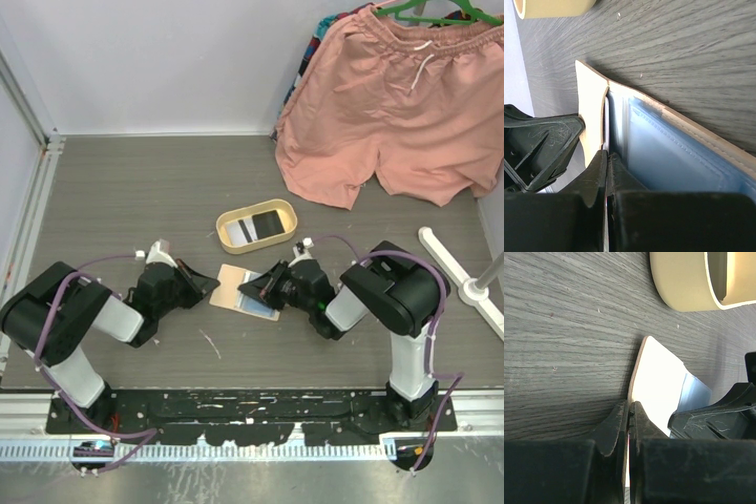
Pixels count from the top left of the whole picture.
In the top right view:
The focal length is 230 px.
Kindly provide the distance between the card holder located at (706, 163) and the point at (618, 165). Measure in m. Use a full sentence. From the card holder located at (706, 163) to the point at (618, 165) it is 0.043 meters.
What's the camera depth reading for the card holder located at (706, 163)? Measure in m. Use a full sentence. The picture puts the card holder located at (706, 163) at a depth of 0.083 meters.
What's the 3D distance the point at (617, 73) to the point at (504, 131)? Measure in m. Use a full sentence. The estimated distance from the point at (504, 131) to the point at (617, 73) is 0.135 meters.
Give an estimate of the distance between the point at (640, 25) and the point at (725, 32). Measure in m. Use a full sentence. Measured in 3D, the distance from the point at (640, 25) to the point at (725, 32) is 0.048 meters.
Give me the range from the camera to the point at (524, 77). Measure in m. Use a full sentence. The point at (524, 77) has a depth from the camera of 0.616 meters.
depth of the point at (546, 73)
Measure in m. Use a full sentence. The range from the camera to the point at (546, 73) is 0.326 meters.
